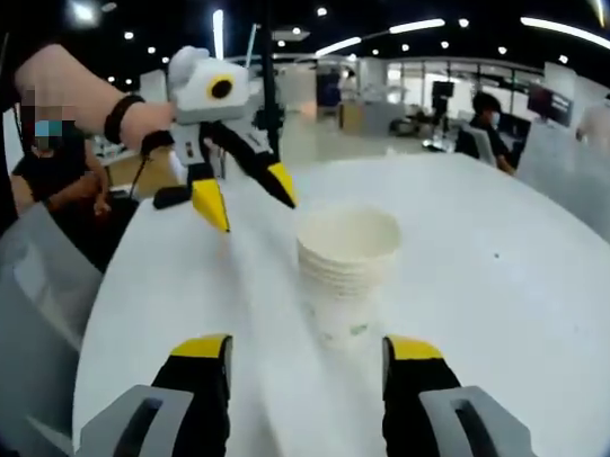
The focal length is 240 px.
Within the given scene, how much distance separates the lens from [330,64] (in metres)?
4.834

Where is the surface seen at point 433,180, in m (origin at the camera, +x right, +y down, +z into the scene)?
(0.335, -0.126, 0.552)

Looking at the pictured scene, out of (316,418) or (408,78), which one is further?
(408,78)

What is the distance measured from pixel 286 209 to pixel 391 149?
424.4cm

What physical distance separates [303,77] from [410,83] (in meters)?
2.692

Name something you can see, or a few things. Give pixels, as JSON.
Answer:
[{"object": "grey chairs", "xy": [23, 298]}]

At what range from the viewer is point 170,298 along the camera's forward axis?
0.813ft

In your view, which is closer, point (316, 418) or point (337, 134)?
point (316, 418)

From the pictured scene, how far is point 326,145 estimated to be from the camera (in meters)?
4.299

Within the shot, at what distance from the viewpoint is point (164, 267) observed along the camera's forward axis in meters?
0.297

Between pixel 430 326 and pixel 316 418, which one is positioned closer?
pixel 316 418

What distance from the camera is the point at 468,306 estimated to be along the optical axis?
0.718ft

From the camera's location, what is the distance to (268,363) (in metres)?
0.185

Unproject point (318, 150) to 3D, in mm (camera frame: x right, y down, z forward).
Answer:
(237, -1369, 4025)

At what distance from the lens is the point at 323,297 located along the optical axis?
0.156m

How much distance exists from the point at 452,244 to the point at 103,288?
21.01 inches

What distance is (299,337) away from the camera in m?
0.209

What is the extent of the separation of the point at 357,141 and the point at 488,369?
4.904 meters
